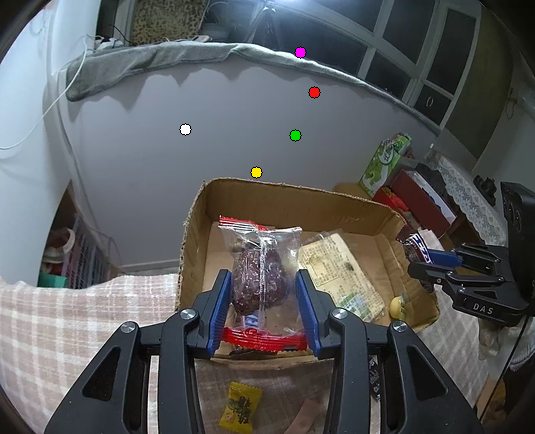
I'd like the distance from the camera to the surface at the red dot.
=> 48 centimetres.
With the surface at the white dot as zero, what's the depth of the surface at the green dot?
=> 12 centimetres.
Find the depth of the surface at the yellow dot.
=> 64 centimetres.
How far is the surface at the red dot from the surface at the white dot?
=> 36 centimetres.
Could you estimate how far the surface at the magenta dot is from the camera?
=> 94 centimetres.
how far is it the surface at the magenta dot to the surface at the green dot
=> 89 centimetres.
